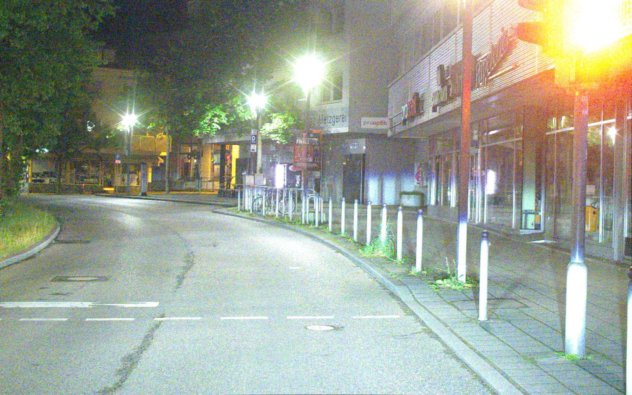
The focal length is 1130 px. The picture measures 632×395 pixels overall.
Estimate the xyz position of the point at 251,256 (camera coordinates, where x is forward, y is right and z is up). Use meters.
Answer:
(21.38, -1.17, -1.19)

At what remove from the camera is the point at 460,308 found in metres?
12.6

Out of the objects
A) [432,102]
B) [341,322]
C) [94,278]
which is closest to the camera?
[341,322]

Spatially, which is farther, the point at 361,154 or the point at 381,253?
the point at 361,154

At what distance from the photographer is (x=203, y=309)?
1296 cm

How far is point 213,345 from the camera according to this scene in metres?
10.3

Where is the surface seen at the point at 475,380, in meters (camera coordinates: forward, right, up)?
(8.48, 1.21, -1.40)

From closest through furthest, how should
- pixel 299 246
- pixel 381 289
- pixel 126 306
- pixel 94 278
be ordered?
pixel 126 306
pixel 381 289
pixel 94 278
pixel 299 246

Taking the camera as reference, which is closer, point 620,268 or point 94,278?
point 94,278

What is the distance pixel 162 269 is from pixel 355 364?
926 cm

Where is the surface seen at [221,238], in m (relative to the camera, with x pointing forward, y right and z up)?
(26.74, -2.18, -1.07)

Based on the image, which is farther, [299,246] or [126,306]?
[299,246]

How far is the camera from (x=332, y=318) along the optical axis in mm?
12025

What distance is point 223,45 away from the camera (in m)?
51.0

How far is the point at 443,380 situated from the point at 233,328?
11.7ft

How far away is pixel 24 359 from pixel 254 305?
167 inches

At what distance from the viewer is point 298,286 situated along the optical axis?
15.5 metres

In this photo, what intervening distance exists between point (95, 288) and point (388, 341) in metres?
5.77

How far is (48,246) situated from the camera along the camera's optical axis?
2244cm

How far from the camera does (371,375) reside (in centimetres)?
881

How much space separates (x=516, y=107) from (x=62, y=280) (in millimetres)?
13985

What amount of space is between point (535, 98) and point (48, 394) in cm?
1787

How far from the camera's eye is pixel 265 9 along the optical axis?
49144mm
